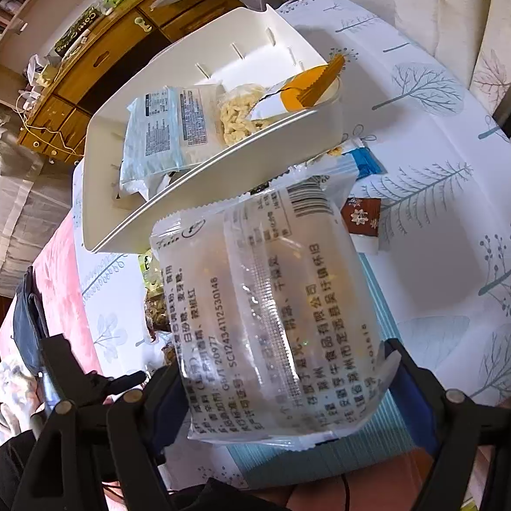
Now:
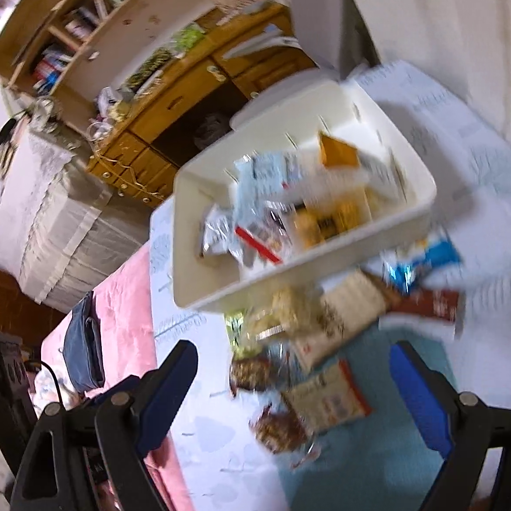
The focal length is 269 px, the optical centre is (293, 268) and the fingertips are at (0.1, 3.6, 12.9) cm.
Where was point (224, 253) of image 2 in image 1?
[135, 191]
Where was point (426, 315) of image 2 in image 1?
[344, 227]
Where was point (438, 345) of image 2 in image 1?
[360, 259]
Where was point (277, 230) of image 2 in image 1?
[185, 159]
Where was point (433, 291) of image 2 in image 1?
[350, 201]
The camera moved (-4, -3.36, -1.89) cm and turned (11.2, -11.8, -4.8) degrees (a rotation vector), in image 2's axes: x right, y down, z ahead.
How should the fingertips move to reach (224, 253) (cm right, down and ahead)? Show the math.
Match in image 1: (135, 191)
Lens distortion: too large to triangulate
Estimated depth: about 37.0 cm
Right of the camera: about -9.8 cm
Down from the camera: about -2.2 cm
Offset = (right, down, depth) - fingertips = (-9.8, -2.2, 37.0) - (0.1, 3.6, 12.9) = (-9.9, -5.8, 24.1) cm
If I closed now, would that point be between the fingertips? no
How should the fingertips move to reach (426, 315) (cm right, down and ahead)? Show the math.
Match in image 1: (344, 227)
Lens distortion: too large to triangulate
Estimated depth: about 24.5 cm
Right of the camera: about 13.5 cm
Down from the camera: about 4.7 cm
Offset = (right, down, depth) - fingertips = (13.5, 4.7, 24.5) - (0.1, 3.6, 12.9) = (13.4, 1.1, 11.6) cm
If I closed now, would that point be between the fingertips? no
